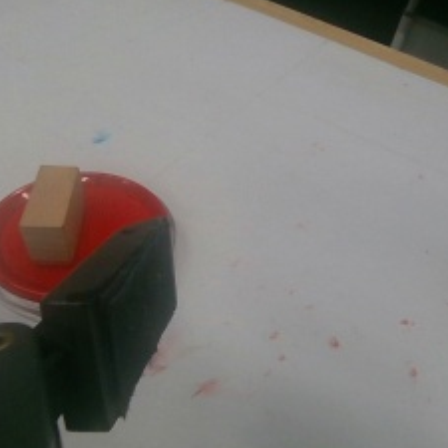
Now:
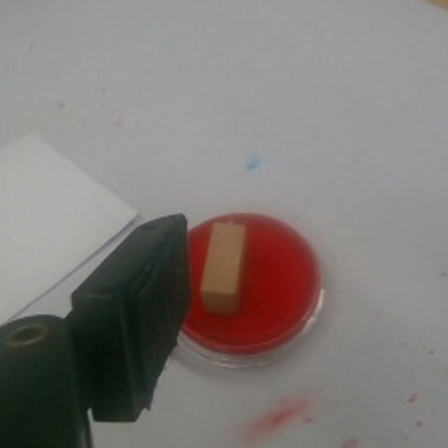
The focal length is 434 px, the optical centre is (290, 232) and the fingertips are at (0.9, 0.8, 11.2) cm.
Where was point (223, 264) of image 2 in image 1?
[50, 199]
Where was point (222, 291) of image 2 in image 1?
[45, 225]
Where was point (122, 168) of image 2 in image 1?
out of view
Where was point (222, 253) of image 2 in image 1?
[49, 189]
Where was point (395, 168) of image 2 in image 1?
[250, 141]
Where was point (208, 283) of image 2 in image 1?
[30, 219]
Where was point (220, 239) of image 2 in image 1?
[46, 177]
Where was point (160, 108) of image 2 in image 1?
out of view
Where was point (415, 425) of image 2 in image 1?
[277, 359]
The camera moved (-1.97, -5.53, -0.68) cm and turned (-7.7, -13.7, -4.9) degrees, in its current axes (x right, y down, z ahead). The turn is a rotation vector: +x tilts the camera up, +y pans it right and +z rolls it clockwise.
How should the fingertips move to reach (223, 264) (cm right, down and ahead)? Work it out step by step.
In image 1: (50, 199)
Lens distortion: small
Without the rotation = (50, 199) rotated by (7.7, 13.7, 4.9) degrees = (174, 130)
Parallax in y = 130 - 264 = -134 px
Pixels from centre = 130 - 232 = -102 px
Depth = (focal length · move down - pixels from centre · move ahead) / parallax = (434 · (-5.53) - (-102) · (-0.68)) / (-134) = (-2400.02 - 69.36) / (-134) = -2469.38 / (-134) = 18.4 cm
Right of the camera = (x - centre x) · depth / focal length = (223 - 290) · 18.4 / 434 = -2.8 cm
Down from the camera = (y - centre y) · depth / focal length = (264 - 232) · 18.4 / 434 = 1.4 cm
From the fingertips = (right, down, depth) - fingertips = (-2.8, 1.4, 18.4) - (0.9, 0.8, 11.2) = (-3.7, 0.6, 7.2) cm
Between the fingers? no
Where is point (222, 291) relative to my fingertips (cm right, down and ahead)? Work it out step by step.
In image 1: (45, 225)
Lens distortion: small
Without the rotation = (45, 225) rotated by (7.7, 13.7, 4.9) degrees = (169, 154)
Parallax in y = 154 - 291 = -137 px
Pixels from centre = 154 - 232 = -78 px
Depth = (focal length · move down - pixels from centre · move ahead) / parallax = (434 · (-5.53) - (-78) · (-0.68)) / (-137) = (-2400.02 - 53.04) / (-137) = -2453.06 / (-137) = 17.9 cm
Right of the camera = (x - centre x) · depth / focal length = (222 - 290) · 17.9 / 434 = -2.8 cm
Down from the camera = (y - centre y) · depth / focal length = (291 - 232) · 17.9 / 434 = 2.4 cm
From the fingertips = (right, down, depth) - fingertips = (-2.8, 2.4, 17.9) - (0.9, 0.8, 11.2) = (-3.7, 1.6, 6.7) cm
Between the fingers? no
